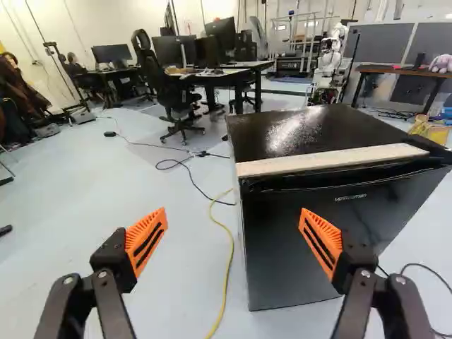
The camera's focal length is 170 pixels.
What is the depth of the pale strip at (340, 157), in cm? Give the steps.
Actual size ≈ 42.1 cm
Opposite edges: (236, 171), (419, 148)
Size in the image = sqrt((419 - 236)^2 + (171 - 148)^2) = 184 px
Depth = focal length * actual size / size in the image = 170 * 42.1 / 184 = 38.9 cm
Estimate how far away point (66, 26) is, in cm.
369.4
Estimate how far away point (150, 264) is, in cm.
100.6
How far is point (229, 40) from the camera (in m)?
1.832
